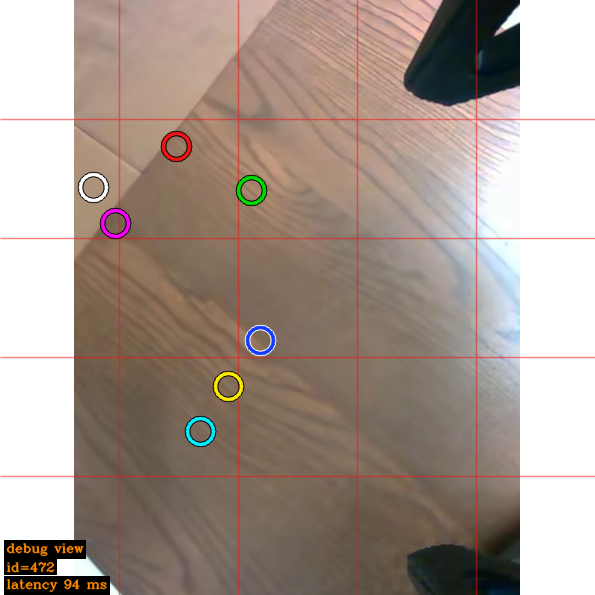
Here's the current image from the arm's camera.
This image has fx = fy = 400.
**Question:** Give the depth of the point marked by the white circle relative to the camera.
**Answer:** ~53.2 centimetres

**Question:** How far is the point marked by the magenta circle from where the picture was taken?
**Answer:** ~52.2 centimetres

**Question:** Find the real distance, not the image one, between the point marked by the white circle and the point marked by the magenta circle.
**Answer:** ~6.0 centimetres

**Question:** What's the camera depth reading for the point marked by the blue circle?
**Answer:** ~47.7 centimetres

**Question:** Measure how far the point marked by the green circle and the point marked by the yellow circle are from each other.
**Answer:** ~23.8 centimetres

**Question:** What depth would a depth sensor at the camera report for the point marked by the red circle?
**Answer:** ~51.8 centimetres

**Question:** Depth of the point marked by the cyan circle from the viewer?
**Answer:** ~47.9 centimetres

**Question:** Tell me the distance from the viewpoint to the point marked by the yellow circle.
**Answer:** ~47.8 centimetres

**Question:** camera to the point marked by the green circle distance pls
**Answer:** ~49.6 centimetres

